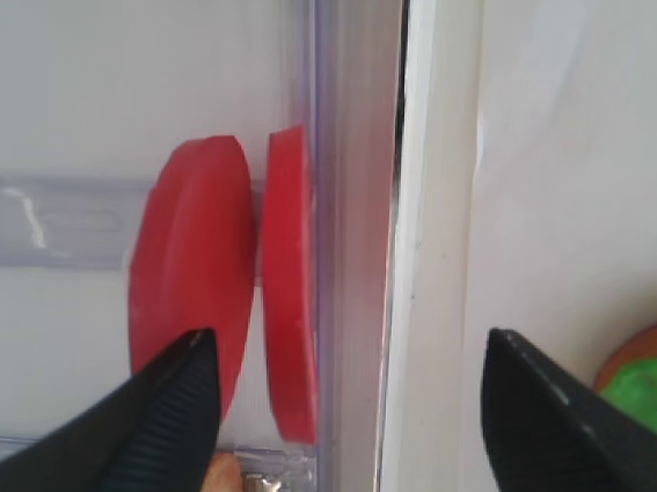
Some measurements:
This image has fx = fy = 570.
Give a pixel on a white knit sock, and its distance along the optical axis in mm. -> not visible
Is it more than 50 millimeters from the camera to point column 502, row 358? -> yep
Give a pixel on any slices, and its distance along the optical axis in mm. -> column 195, row 270, 129 millimeters
how far away is point column 475, row 440 from the camera in this shot
Use mm. No need to be exact. -> 229 millimeters
